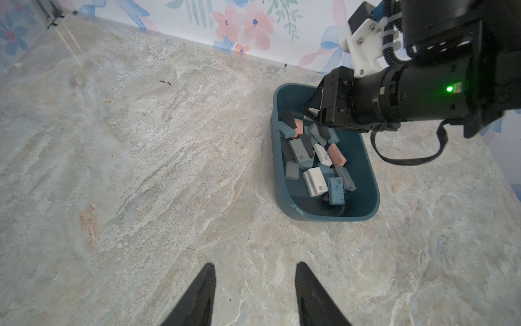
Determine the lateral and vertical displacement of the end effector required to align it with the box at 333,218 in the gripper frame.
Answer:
Right by 10.5 centimeters; down by 8.5 centimeters
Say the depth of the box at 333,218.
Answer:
25.0 centimeters
